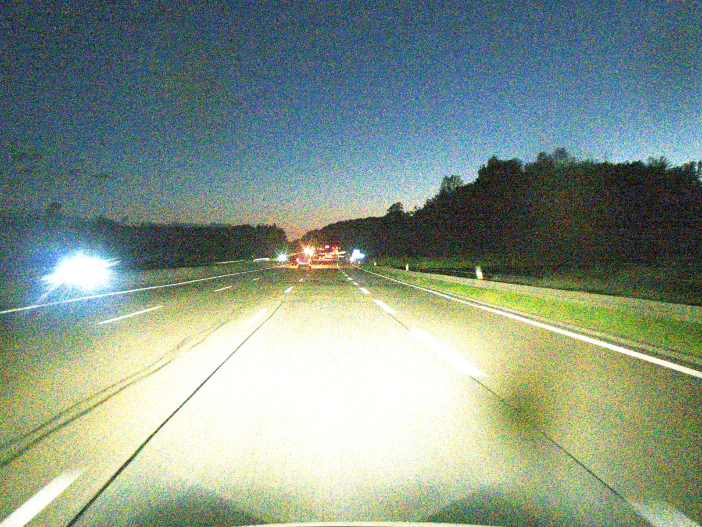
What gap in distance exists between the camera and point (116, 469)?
5230 mm

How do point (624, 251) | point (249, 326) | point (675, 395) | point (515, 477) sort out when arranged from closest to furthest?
point (515, 477)
point (675, 395)
point (249, 326)
point (624, 251)

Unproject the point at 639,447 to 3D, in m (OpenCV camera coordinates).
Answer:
(2.49, 1.51, 6.16)

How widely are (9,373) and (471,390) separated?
6182 mm

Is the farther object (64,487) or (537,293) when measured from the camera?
(537,293)

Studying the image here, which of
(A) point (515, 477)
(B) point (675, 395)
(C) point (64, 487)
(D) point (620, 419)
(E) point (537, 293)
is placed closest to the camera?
(C) point (64, 487)

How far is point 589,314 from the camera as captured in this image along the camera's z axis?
18.1 meters

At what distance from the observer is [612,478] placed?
209 inches

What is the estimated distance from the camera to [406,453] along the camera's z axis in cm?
579

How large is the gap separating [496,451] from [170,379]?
15.8 feet

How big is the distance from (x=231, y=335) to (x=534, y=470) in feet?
33.7

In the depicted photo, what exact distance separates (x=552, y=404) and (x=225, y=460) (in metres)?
4.12

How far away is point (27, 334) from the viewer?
47.9 ft

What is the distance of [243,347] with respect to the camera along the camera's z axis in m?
12.9

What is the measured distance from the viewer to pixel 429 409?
7.60 metres

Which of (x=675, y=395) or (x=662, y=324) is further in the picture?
(x=662, y=324)

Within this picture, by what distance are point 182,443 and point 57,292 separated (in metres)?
24.8

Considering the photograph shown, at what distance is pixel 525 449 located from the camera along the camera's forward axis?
238 inches

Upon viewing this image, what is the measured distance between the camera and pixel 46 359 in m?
11.1

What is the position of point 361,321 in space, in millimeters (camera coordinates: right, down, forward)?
(281, 1444, 18431)

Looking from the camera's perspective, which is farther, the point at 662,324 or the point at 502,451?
the point at 662,324

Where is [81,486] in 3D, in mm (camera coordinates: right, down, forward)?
(-1870, 1471, 4891)

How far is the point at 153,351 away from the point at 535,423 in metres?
7.45
